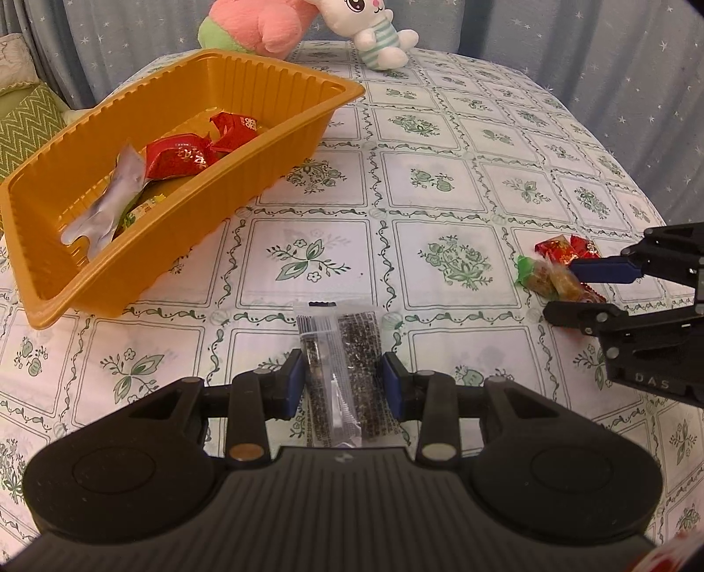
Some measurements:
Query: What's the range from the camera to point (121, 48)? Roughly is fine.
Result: The depth is 0.66 m.
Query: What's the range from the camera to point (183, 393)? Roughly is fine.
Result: The depth is 0.08 m.
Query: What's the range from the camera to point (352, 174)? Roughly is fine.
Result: The depth is 0.26 m.
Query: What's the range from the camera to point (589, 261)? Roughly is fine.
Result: The depth is 0.18 m.
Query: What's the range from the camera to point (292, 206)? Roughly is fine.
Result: The depth is 0.24 m.
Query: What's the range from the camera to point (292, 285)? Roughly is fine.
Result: The depth is 0.20 m.
